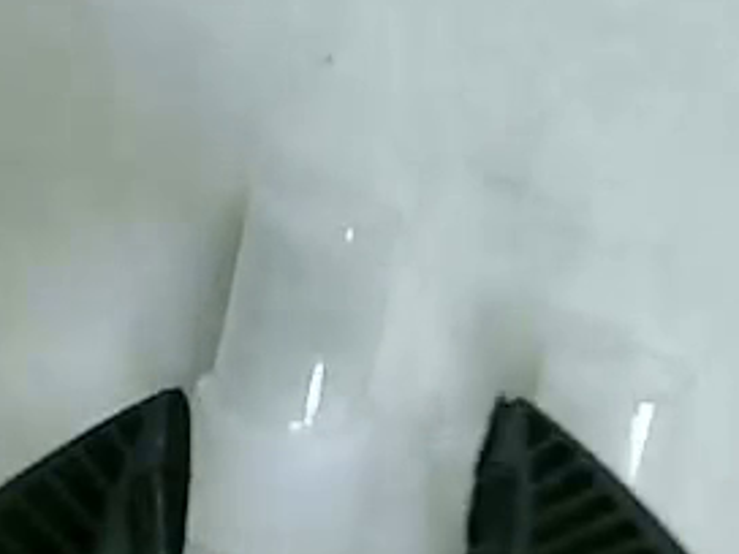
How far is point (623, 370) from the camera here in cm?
15.6

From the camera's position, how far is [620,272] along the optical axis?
15.3 centimetres

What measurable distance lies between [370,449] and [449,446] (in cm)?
1.0

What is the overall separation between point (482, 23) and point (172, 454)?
0.060 m

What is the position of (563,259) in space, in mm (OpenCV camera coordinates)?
(24, -2, 152)

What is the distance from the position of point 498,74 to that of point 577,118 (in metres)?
0.011

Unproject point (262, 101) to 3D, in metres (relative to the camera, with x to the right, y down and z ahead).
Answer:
(-0.013, -0.021, 0.144)

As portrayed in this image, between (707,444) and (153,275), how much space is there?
7.4 centimetres

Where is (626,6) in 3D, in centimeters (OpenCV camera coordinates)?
(2.9, -3.1, 14.3)

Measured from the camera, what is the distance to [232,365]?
0.485 feet

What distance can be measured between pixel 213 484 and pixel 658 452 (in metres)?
0.057

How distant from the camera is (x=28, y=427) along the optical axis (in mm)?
155

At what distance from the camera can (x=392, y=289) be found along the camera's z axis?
15.2cm

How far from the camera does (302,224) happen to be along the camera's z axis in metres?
0.145

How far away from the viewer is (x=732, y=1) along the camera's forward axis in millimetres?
143

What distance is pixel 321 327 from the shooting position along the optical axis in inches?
5.80

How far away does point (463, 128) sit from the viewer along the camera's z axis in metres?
0.146
